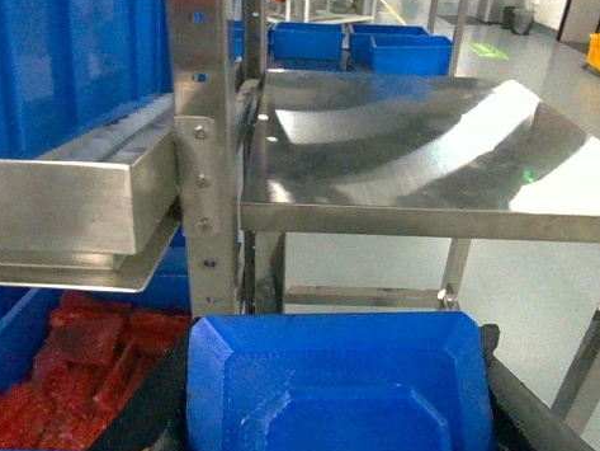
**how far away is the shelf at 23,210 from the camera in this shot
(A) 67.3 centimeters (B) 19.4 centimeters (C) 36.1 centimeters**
(C) 36.1 centimeters

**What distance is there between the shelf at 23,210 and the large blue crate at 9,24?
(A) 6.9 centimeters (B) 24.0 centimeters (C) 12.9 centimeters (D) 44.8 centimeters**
(C) 12.9 centimeters

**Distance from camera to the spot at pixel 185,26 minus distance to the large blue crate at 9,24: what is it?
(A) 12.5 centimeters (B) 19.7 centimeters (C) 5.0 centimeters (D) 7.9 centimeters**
(D) 7.9 centimeters

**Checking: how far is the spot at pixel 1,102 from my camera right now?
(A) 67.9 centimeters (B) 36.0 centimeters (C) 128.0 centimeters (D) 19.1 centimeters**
(B) 36.0 centimeters

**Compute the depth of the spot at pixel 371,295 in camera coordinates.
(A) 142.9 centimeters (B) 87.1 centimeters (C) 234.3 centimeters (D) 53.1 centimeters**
(A) 142.9 centimeters

